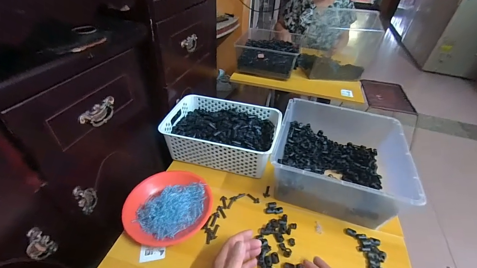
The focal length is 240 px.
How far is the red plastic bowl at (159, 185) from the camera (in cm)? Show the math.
Edges: (121, 209), (212, 209)
Real size ~ 20.8 cm
Apparent size = 212 - 121 = 91 px
Distance = focal length * real size / apparent size = 240 * 20.8 / 91 = 54.9 cm
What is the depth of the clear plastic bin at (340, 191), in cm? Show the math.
Edges: (272, 151), (426, 199)
Real size ~ 41.5 cm
Apparent size = sqrt((426 - 272)**2 + (199 - 151)**2) = 161 px
Distance = focal length * real size / apparent size = 240 * 41.5 / 161 = 61.9 cm
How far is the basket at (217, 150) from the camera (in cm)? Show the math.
Edges: (160, 123), (274, 146)
Real size ~ 34.7 cm
Apparent size = sqrt((274 - 160)**2 + (146 - 123)**2) = 116 px
Distance = focal length * real size / apparent size = 240 * 34.7 / 116 = 71.8 cm
